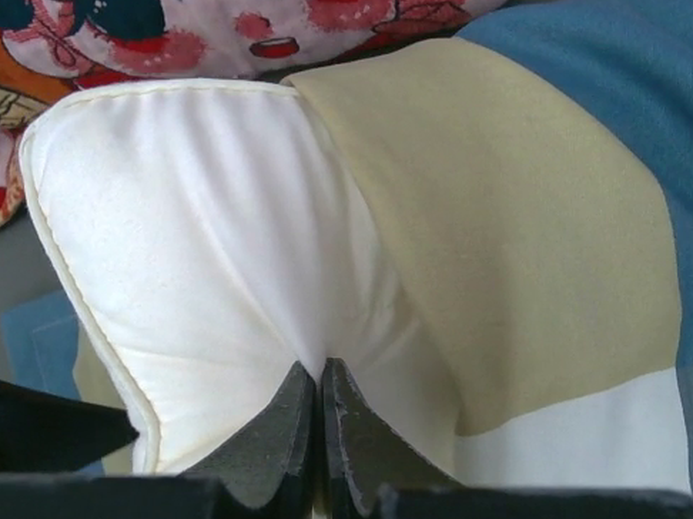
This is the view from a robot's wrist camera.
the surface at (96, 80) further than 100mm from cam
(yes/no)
Yes

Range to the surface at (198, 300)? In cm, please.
15.1cm

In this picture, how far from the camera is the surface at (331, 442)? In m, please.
0.088m

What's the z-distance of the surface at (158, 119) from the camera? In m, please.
0.162m

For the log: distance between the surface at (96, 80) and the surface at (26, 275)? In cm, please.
16.0cm

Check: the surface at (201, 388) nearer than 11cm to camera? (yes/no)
No

